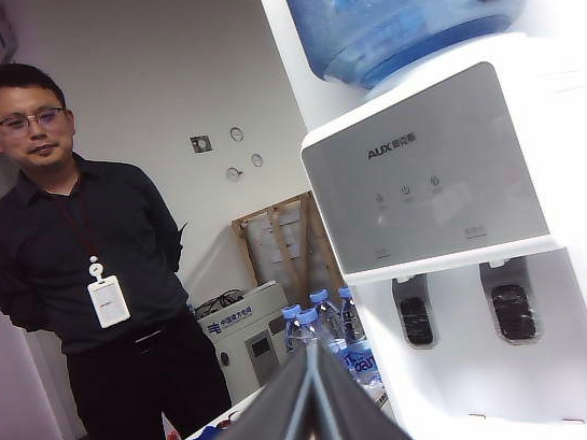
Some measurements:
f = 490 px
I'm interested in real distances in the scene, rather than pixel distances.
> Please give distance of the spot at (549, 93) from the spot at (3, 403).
around 127.2 inches
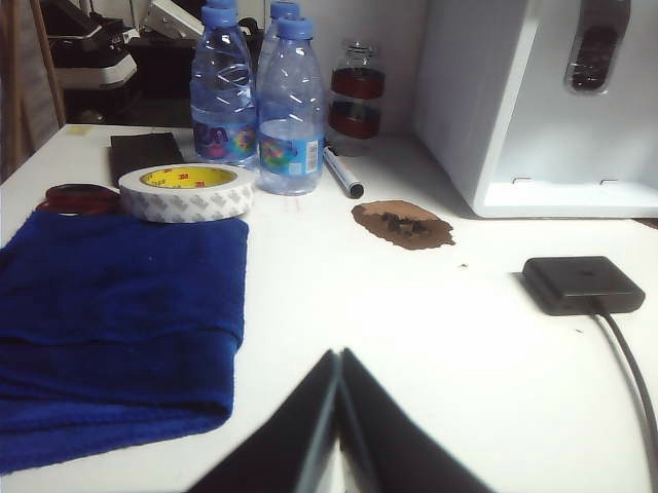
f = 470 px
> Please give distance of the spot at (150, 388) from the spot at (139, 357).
around 0.9 inches
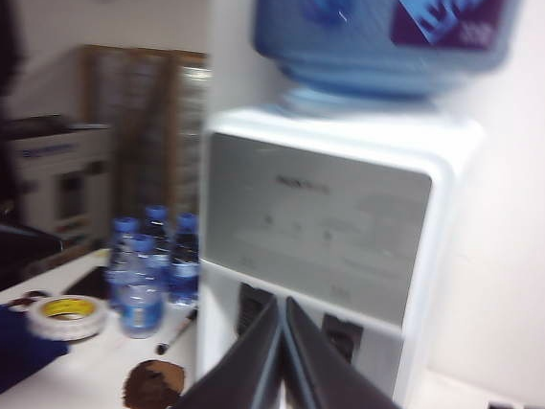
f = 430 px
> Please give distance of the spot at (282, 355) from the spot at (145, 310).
around 25.7 inches
